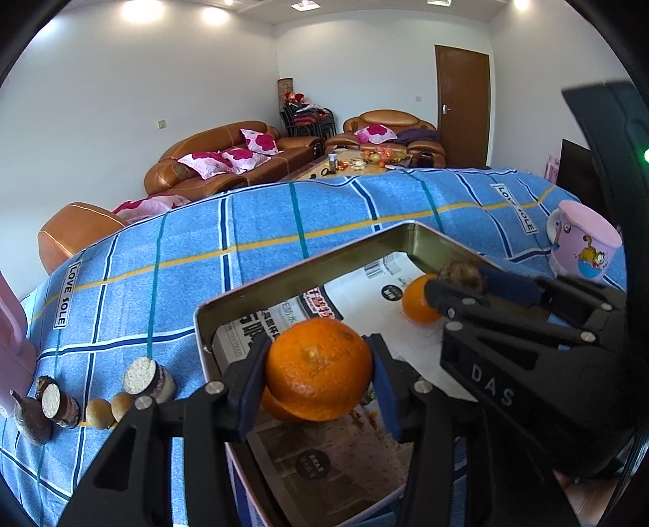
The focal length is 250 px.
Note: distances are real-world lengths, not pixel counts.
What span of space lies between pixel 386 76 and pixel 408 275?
4127 millimetres

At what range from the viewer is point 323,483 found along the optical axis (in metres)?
0.098

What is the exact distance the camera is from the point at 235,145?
2.403 metres

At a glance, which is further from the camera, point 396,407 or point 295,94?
point 295,94

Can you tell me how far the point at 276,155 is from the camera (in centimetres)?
251.2

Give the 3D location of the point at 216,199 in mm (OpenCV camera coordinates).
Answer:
(-117, -91, 262)

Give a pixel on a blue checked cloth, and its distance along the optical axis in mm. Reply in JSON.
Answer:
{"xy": [260, 227], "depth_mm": 244}

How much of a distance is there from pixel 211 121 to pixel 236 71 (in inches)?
38.05

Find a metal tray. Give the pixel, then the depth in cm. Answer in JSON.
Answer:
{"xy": [300, 270], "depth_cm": 18.1}

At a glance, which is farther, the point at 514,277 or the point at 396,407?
the point at 514,277

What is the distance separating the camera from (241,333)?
17.7 centimetres

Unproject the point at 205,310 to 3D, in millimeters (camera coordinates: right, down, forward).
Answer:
(-75, 22, 152)

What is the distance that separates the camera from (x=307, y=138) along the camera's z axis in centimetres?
298.7

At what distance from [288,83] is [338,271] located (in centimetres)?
448.7

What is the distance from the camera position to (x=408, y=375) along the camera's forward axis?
0.263 feet

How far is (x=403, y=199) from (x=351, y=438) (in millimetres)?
244

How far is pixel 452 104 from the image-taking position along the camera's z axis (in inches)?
106.23

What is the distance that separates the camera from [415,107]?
293.7 centimetres

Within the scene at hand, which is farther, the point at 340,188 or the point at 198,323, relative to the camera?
the point at 340,188
